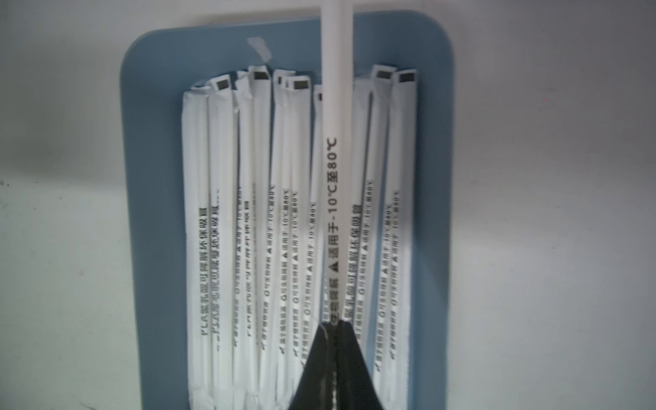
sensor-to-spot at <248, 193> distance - 163 mm
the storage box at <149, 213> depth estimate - 163 mm
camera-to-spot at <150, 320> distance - 162 mm
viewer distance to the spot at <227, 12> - 163 mm
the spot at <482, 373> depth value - 166 mm
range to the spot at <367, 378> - 65 mm
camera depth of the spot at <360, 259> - 161 mm
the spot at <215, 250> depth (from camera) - 167 mm
